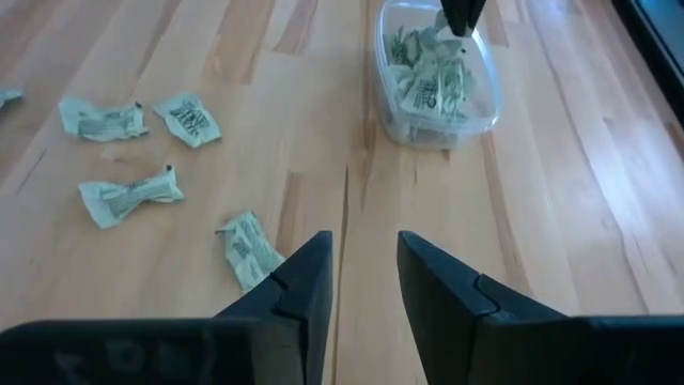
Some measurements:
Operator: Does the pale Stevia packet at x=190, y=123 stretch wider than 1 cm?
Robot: Yep.
